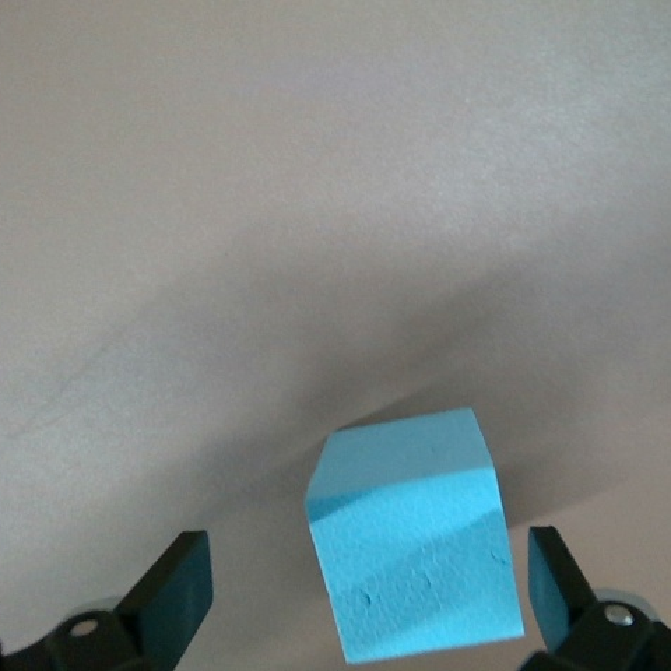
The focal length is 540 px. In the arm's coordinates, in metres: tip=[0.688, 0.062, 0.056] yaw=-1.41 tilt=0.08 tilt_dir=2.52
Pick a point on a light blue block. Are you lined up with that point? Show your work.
Light blue block: pixel (401, 502)
Spot straight below the gripper: (371, 532)
Gap right in the image ≈ 0.010 m
Gap up in the image ≈ 0.010 m
Image right, in the arm's axes = (cos(yaw), sin(yaw)) = (cos(-1.41), sin(-1.41)) = (0.160, -0.987)
Image up, in the arm's axes = (-sin(yaw), cos(yaw)) = (0.987, 0.160)
Move = gap right × image right + gap up × image up = 0.010 × (0.160, -0.987) + 0.010 × (0.987, 0.160) = (0.011, -0.008) m
New position = tip + move = (0.688, 0.062) + (0.011, -0.008) = (0.699, 0.054) m
Distance to move = √(0.011² + (-0.008)²) = 0.014 m
Lined up (within 0.02 m)? 0.014 < 0.02, so yes
